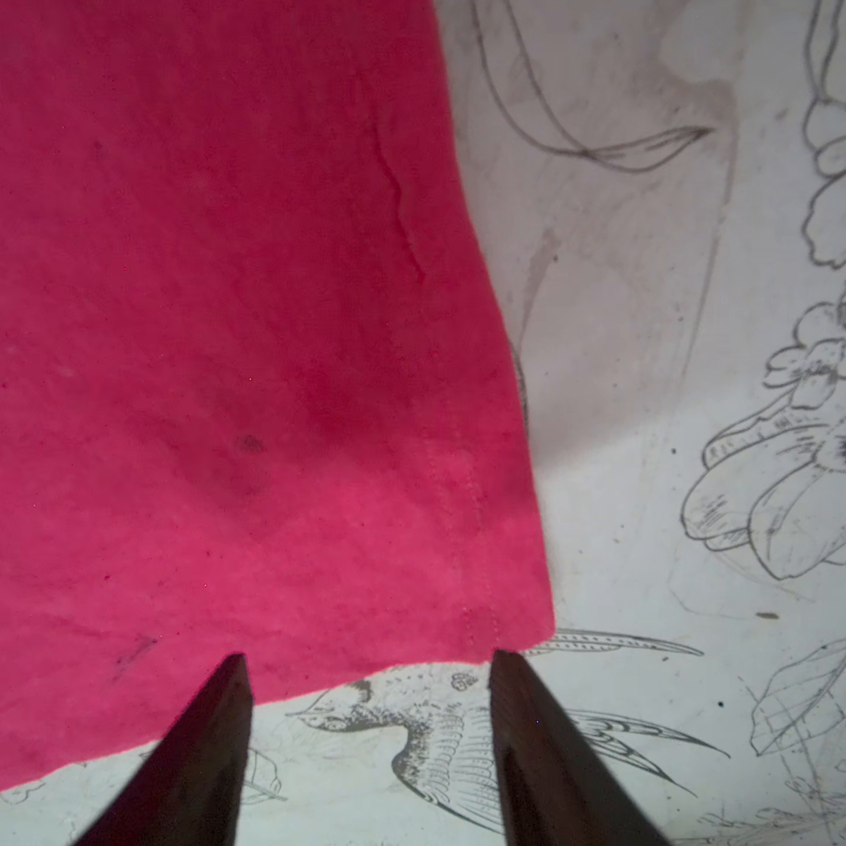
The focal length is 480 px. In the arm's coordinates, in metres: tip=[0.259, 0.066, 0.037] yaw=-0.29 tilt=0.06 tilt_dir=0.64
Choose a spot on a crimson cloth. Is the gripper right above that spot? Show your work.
Crimson cloth: at (112, 406)
Going straight down, the gripper lands at: (375, 568)
Gap right in the picture ≈ -0.056 m
Gap up in the picture ≈ 0.044 m
Picture right, in the arm's axes = (cos(yaw), sin(yaw)) = (cos(-0.29), sin(-0.29)) = (0.958, -0.286)
Picture up, in the arm's axes = (-sin(yaw), cos(yaw)) = (0.286, 0.958)
Move = gap right × picture right + gap up × picture up = -0.056 × (0.958, -0.286) + 0.044 × (0.286, 0.958) = (-0.041, 0.058) m
Goal = tip + move = (0.259, 0.066) + (-0.041, 0.058) = (0.218, 0.124) m
Distance to move = √((-0.041)² + 0.058²) = 0.071 m
Lined up (within 0.02 m)? 0.071 ≥ 0.02, so no
